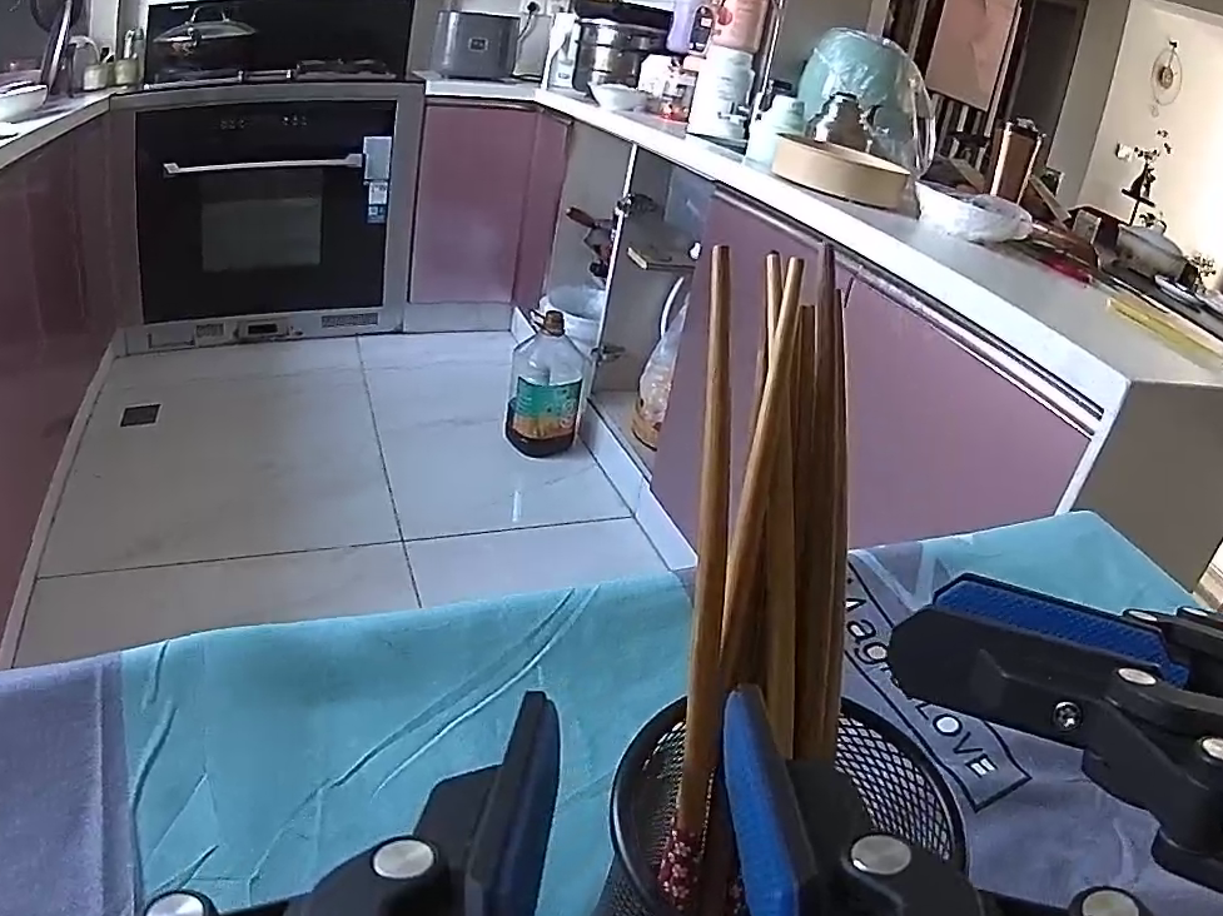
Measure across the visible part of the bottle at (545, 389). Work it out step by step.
Actual span ≈ 33.8 cm
Edges: (535, 457), (558, 312)
Span in the image = √((558 − 535)² + (457 − 312)²) = 147 px
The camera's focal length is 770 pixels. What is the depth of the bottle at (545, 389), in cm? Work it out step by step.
Depth = focal length × actual span / span in the image = 770 × 33.8 / 147 = 177.0 cm
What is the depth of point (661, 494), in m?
1.490
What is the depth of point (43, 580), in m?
1.148
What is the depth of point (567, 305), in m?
1.865
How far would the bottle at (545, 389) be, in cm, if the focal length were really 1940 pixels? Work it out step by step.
Depth = focal length × actual span / span in the image = 1940 × 33.8 / 147 = 446.1 cm
